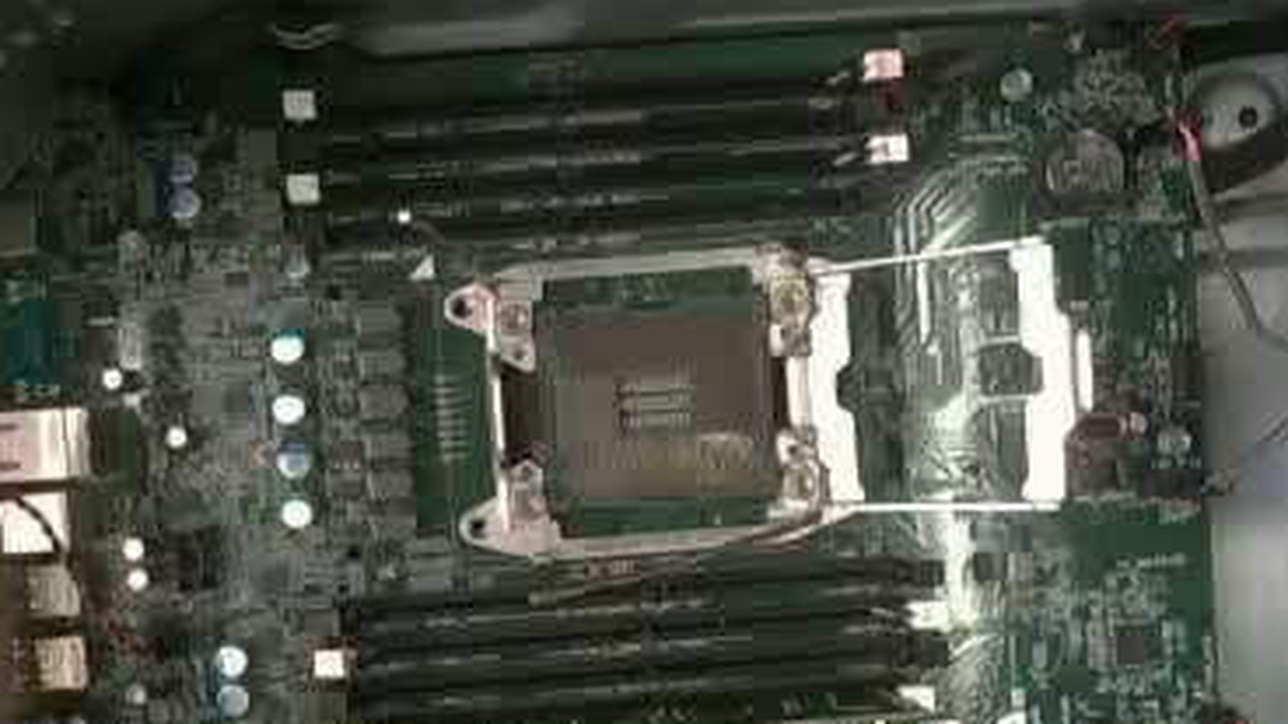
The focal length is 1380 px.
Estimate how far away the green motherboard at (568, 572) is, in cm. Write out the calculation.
Physical size ≈ 28.6 cm
Opposite edges: (99, 597), (1204, 540)
Size in pixels = √((1204 − 99)² + (597 − 540)²) = 1106 px
Distance = focal length × physical size / size in pixels = 1380 × 28.6 / 1106 = 35.7 cm
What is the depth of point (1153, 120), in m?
0.354
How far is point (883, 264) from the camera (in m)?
0.350
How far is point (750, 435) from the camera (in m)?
0.351
